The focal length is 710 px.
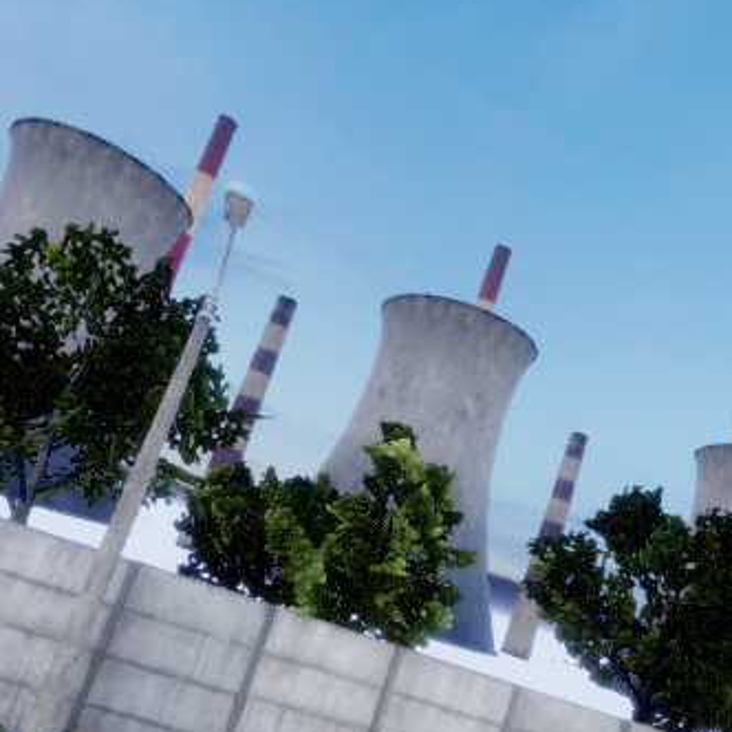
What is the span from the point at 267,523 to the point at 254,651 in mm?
3982

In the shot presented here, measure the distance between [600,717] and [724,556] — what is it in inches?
222

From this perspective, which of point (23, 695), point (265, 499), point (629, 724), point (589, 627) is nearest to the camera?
point (23, 695)

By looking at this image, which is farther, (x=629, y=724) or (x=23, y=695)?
(x=629, y=724)

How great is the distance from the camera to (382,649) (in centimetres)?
1450

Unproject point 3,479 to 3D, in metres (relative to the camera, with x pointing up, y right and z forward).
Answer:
(-2.73, -8.21, 16.10)

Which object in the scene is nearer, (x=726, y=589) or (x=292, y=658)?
(x=292, y=658)

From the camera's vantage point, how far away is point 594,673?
19525 millimetres

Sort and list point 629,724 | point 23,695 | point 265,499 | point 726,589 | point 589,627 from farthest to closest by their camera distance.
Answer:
point 265,499
point 589,627
point 726,589
point 629,724
point 23,695

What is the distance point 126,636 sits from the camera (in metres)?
13.5

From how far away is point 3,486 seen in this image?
17.4 m

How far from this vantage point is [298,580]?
18729 millimetres

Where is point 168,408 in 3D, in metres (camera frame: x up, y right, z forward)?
(-0.93, -3.64, 13.24)

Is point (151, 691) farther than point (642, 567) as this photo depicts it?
No

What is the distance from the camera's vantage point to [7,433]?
17110 millimetres

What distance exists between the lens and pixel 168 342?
696 inches

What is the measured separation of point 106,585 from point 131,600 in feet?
4.77

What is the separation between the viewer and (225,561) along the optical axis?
1935 centimetres

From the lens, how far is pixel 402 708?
1432 cm

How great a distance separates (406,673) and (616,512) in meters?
10.5

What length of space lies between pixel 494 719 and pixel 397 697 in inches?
91.3

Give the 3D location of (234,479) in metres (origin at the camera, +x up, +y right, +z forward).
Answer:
(-3.45, -3.74, 20.19)

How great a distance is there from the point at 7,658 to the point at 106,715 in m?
2.14
